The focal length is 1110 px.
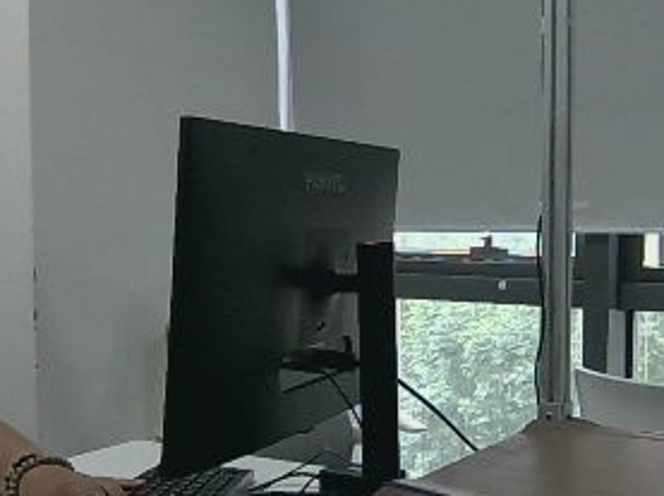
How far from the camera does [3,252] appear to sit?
2302 millimetres

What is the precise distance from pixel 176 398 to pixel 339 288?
31.2 centimetres

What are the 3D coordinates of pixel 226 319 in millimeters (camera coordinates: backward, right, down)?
(-1025, -96, 66)

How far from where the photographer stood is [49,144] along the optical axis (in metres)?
2.307

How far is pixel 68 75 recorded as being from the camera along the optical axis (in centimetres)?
235.1

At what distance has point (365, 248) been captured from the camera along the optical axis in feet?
3.800

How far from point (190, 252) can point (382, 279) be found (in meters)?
0.260

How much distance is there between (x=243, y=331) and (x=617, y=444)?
18.18 inches

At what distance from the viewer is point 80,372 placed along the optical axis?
237.8cm

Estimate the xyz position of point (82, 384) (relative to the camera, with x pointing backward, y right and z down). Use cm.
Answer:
(-238.5, -52.4, 29.0)

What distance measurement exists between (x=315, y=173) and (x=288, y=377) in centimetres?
21.5

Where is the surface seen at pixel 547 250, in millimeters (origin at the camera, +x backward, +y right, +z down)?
(-1336, 262, 3)

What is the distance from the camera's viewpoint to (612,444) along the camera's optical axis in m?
1.227

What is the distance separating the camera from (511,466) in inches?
44.55

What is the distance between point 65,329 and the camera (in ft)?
7.694

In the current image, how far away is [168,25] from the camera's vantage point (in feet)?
8.587

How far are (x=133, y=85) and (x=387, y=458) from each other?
155.2 cm
